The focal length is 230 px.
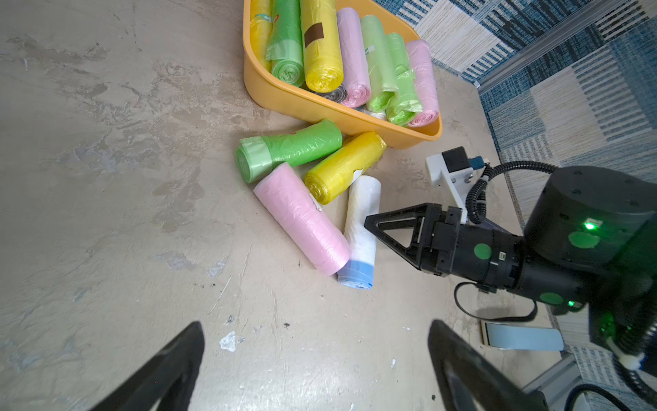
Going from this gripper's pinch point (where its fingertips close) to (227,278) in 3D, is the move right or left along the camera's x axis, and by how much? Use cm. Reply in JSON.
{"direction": "left", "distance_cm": 9.6}

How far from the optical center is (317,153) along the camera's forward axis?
30.8 centimetres

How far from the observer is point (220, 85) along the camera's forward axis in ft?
1.003

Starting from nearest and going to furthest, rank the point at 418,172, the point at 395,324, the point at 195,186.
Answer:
the point at 195,186, the point at 395,324, the point at 418,172

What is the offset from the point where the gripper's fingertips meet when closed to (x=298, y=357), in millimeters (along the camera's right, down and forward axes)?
(-21, 117, 164)

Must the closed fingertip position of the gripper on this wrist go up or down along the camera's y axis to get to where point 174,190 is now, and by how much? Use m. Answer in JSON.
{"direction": "up", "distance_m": 0.059}

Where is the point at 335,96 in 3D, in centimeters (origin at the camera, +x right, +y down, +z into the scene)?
(2.4, -12.9, 30.7)

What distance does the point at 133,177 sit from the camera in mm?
229

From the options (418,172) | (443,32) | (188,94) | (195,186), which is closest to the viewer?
(195,186)

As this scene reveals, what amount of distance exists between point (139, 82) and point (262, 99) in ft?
0.436

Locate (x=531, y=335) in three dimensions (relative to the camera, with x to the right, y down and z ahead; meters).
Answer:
(0.364, 0.217, 0.390)

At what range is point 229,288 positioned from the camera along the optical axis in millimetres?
244

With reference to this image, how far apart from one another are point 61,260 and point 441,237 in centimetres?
34.7

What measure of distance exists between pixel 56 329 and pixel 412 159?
50.2 centimetres

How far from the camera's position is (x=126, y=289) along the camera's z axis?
205 mm

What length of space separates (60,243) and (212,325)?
0.472ft

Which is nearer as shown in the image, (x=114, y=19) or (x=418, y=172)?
(x=114, y=19)

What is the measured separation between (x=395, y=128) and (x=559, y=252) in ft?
0.726

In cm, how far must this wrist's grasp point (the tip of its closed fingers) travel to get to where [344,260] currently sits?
18.4

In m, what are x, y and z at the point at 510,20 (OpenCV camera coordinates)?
(0.478, -0.415, 0.567)

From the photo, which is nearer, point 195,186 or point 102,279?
point 102,279

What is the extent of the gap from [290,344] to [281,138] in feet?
0.737

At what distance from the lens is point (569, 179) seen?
19.1 cm

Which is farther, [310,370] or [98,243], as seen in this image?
[310,370]

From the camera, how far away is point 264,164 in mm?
265

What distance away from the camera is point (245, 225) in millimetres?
269

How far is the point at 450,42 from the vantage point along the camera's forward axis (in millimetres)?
606
